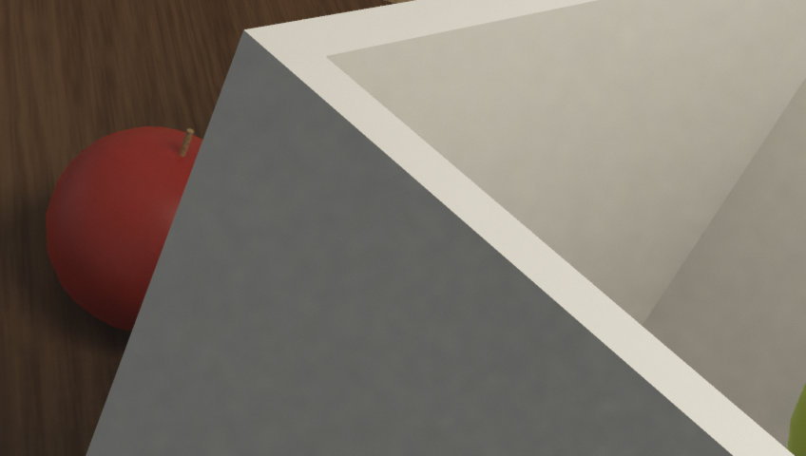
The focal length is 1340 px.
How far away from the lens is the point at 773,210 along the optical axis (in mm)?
485

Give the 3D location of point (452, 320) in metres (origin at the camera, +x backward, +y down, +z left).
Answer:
(-0.209, 0.014, -0.008)

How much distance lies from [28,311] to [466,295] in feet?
1.00

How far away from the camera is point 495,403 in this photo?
0.680ft

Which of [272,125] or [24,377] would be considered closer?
[272,125]

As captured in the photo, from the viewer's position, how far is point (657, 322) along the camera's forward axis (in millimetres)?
527

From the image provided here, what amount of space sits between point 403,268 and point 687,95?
19.4cm

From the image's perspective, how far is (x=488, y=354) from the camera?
0.675 ft

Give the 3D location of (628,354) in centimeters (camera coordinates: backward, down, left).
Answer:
(-19.2, 1.8, -3.2)

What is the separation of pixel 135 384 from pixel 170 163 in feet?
0.65

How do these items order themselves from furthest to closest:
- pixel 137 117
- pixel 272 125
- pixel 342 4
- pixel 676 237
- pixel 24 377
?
pixel 342 4, pixel 137 117, pixel 676 237, pixel 24 377, pixel 272 125

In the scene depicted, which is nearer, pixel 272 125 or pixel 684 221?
pixel 272 125

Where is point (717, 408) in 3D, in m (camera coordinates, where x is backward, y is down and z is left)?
(-0.190, 0.026, -0.045)

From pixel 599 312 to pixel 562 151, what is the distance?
5.70 inches

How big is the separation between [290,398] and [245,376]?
0.01 metres

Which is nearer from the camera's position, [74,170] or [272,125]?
[272,125]

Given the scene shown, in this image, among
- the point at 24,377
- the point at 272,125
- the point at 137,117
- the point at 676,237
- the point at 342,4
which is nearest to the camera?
the point at 272,125

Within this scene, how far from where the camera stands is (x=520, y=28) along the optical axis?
274 millimetres

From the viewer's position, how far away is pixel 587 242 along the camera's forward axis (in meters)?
0.41

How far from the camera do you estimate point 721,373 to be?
0.51 metres

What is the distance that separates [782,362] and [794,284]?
31 millimetres

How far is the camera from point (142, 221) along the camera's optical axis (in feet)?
1.45

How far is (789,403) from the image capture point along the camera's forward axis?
49.9 centimetres
